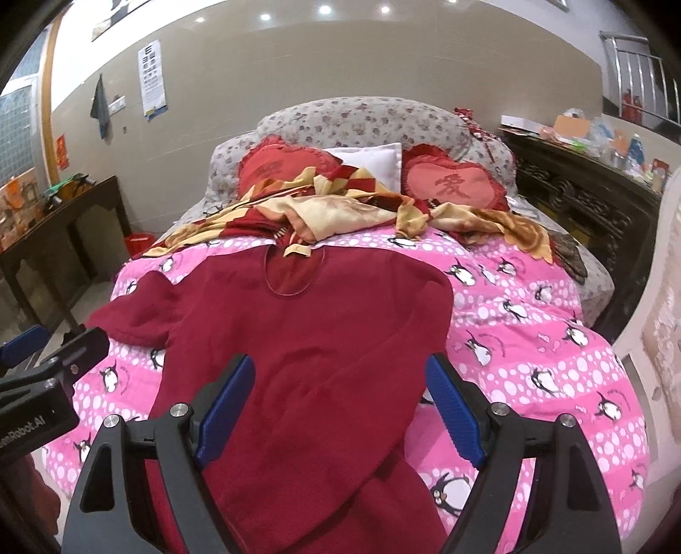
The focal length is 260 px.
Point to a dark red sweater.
(307, 341)

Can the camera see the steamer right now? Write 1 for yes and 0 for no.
0

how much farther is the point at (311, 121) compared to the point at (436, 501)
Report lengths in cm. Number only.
70.3

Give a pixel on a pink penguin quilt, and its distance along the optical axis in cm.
(532, 341), 31.9 centimeters

